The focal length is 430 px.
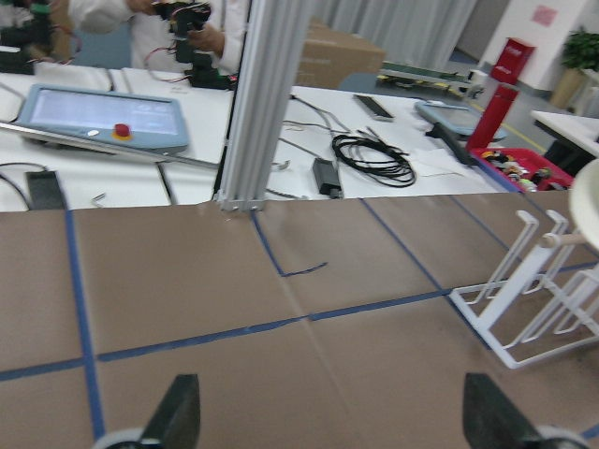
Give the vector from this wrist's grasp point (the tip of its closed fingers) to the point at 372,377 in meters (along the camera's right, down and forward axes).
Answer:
(0.069, 0.118, 0.343)

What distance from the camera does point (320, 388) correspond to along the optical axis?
1.546 feet

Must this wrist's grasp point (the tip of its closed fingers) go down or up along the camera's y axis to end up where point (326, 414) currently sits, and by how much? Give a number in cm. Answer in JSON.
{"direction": "down", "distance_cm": 13.8}

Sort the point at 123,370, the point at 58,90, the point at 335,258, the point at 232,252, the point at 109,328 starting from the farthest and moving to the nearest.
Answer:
the point at 58,90
the point at 335,258
the point at 232,252
the point at 109,328
the point at 123,370

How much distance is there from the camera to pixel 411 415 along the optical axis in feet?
1.57

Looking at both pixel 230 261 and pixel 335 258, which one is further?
pixel 335 258

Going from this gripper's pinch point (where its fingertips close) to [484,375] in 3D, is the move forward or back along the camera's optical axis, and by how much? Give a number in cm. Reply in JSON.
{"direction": "back", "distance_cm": 1.9}

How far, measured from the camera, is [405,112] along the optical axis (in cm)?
149.5

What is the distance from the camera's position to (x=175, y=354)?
0.45 metres

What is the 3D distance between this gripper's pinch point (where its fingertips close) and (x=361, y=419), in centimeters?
33.5

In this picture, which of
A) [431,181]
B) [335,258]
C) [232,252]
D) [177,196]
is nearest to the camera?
[232,252]

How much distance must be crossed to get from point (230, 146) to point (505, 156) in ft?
3.35

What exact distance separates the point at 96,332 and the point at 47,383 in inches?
2.58

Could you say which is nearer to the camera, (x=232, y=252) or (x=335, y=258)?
(x=232, y=252)

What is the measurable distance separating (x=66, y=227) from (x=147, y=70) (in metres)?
0.76

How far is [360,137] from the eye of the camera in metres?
1.18

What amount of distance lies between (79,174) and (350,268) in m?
0.48

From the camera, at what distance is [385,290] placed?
2.056 ft

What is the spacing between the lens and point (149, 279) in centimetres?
51.8

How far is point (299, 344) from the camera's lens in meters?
0.51

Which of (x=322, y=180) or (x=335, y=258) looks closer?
(x=335, y=258)

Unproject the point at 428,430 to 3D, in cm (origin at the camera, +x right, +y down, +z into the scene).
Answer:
(13.7, 22.2, 47.0)

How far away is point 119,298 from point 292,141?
68.3 centimetres

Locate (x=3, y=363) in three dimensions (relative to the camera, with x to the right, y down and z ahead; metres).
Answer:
(-0.273, 0.126, 0.395)

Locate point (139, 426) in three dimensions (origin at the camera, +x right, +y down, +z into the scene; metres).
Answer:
(-0.145, 0.178, 0.387)

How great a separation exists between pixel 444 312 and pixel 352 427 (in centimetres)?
24.9

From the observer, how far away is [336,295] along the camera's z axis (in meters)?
0.59
